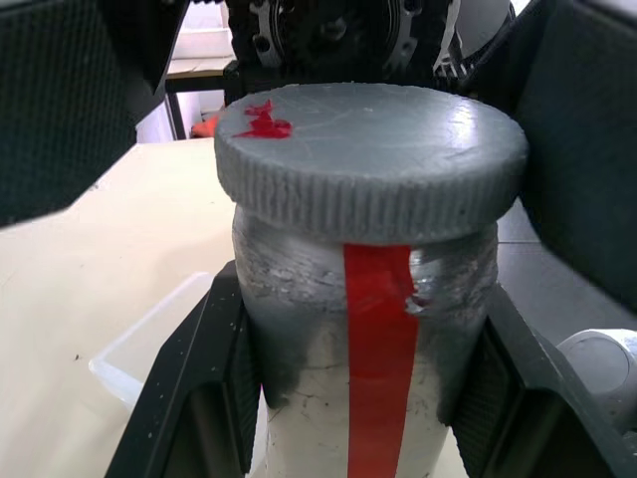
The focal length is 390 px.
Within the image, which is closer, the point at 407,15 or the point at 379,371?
the point at 379,371

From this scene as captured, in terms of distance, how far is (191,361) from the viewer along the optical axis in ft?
0.202

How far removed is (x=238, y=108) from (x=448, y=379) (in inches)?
2.31

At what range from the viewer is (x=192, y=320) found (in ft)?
0.227

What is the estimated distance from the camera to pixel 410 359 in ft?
0.199

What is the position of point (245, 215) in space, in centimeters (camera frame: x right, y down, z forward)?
(-1.1, -0.4, 6.1)

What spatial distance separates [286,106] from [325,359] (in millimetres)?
43

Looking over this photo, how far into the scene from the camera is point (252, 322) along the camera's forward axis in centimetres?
6.9

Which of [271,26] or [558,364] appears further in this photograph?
[271,26]

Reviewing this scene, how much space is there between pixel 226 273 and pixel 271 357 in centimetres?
2.0

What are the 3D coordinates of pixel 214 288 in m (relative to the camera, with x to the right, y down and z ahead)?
(-0.020, 0.009, 0.075)

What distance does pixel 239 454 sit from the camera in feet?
0.224

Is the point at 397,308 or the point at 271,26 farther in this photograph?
the point at 271,26

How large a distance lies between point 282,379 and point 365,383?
0.051 ft

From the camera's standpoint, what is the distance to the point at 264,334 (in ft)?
0.219

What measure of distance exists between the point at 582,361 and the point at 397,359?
1.252ft

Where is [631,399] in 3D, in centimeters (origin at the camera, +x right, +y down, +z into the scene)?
(25.0, 12.7, 30.8)

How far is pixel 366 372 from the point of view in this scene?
0.203 ft

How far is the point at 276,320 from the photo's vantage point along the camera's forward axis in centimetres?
6.3

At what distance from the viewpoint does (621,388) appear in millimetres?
318
